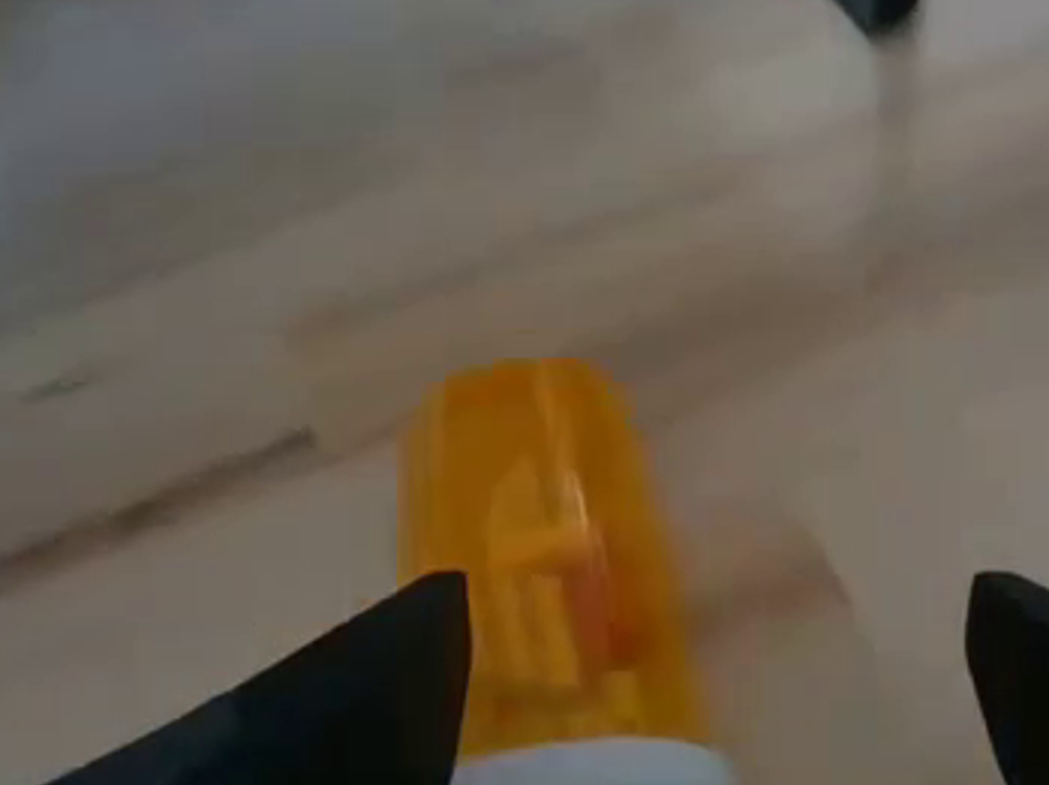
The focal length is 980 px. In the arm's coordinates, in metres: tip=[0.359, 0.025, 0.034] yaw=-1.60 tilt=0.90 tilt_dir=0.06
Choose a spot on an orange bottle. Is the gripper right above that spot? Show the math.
Orange bottle: at (551, 624)
Spot straight below the gripper: (744, 727)
Offset right in the image ≈ -0.024 m
Offset up in the image ≈ 0.007 m
Image right, in the arm's axes = (cos(yaw), sin(yaw)) = (cos(-1.60), sin(-1.60)) = (-0.029, -1.000)
Image up, in the arm's axes = (-sin(yaw), cos(yaw)) = (1.000, -0.029)
Move = offset right · image right + offset up · image up = -0.024 · (-0.029, -1.000) + 0.007 · (1.000, -0.029) = (0.008, 0.024) m
Goal = tip + move = (0.359, 0.025) + (0.008, 0.024) = (0.367, 0.049) m
Length of the move = √(0.008² + 0.024²) = 0.025 m
Lined up (within 0.02 m)? 0.025 ≥ 0.02, so no
